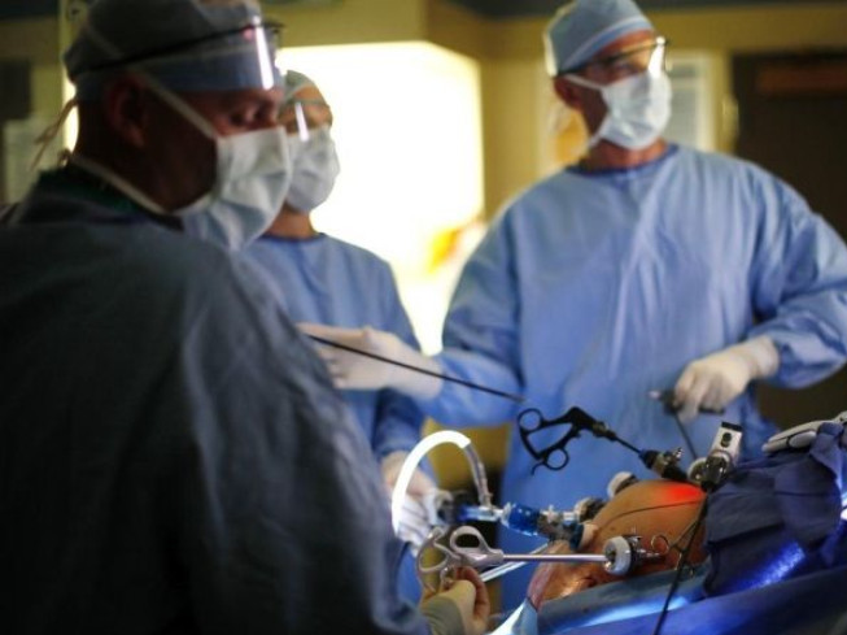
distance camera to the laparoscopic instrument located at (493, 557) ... 2.08 meters.
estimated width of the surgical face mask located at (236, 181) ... 0.16 meters.
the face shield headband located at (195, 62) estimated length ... 0.19 meters.
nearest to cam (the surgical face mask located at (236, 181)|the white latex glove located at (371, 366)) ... The surgical face mask.
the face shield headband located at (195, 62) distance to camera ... 1.90 meters.
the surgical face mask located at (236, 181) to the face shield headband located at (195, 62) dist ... 0.14 meters.
